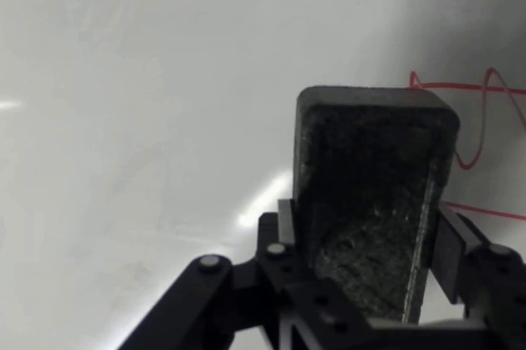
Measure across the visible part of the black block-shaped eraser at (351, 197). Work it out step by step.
Real span ≈ 4.9 cm
Edge pixels: (292, 189), (436, 209)
Span in the image = √((436 − 292)² + (209 − 189)²) = 145 px
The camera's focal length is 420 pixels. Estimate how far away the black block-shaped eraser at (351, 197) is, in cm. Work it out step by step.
Depth = focal length × real span ÷ span in the image = 420 × 4.9 ÷ 145 = 14.2 cm
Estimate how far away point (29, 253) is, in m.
0.283
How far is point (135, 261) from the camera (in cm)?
26.5
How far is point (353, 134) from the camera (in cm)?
13.7
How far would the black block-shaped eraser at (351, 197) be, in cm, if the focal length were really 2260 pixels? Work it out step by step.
Depth = focal length × real span ÷ span in the image = 2260 × 4.9 ÷ 145 = 76.4 cm
